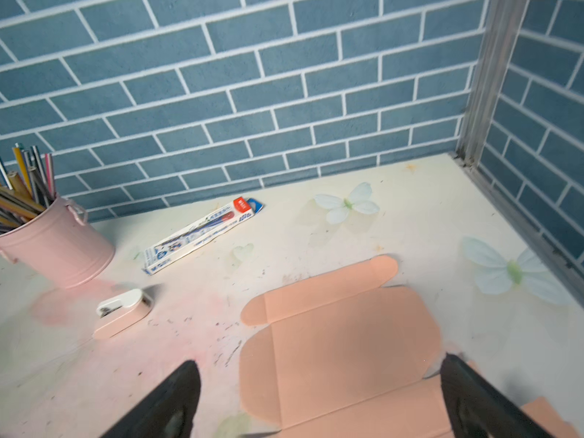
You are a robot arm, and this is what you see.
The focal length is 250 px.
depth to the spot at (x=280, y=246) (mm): 392
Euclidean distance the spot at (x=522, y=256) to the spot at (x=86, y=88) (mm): 676
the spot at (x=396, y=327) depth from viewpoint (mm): 258
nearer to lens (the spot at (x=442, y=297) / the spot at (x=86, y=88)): spot at (x=442, y=297)
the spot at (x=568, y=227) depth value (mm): 296
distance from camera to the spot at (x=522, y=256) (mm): 280
